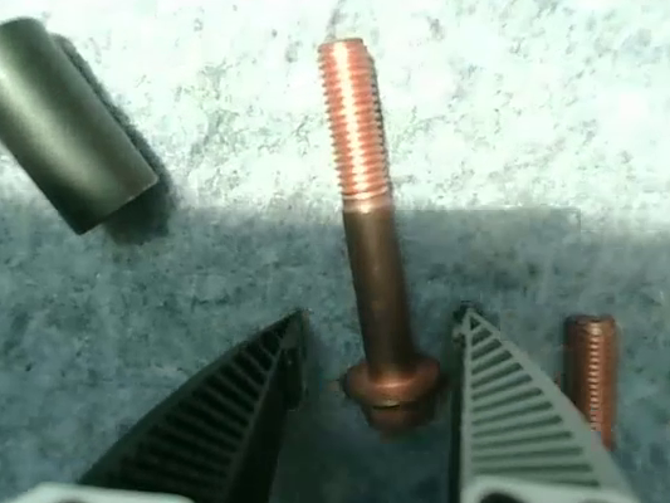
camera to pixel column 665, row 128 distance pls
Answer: 0.117 metres
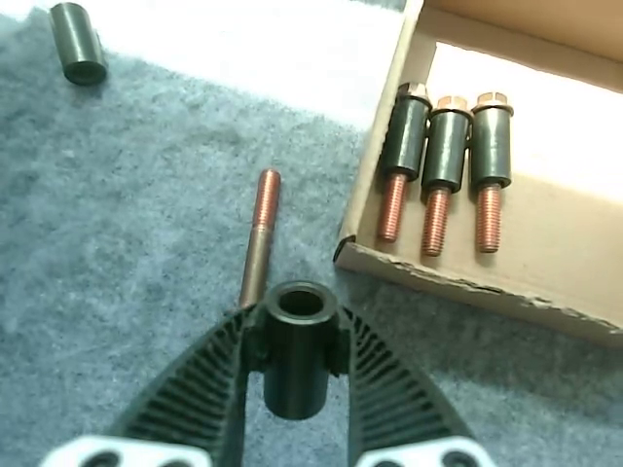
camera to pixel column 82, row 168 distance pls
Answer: 0.199 metres
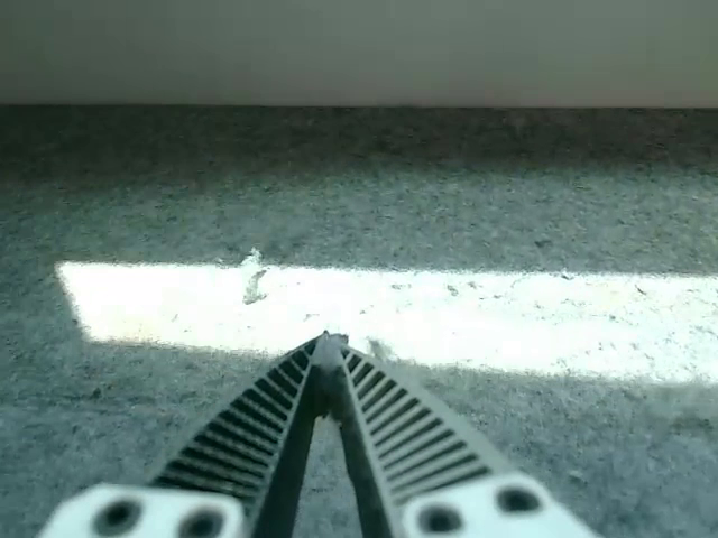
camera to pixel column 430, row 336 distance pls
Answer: 0.279 metres
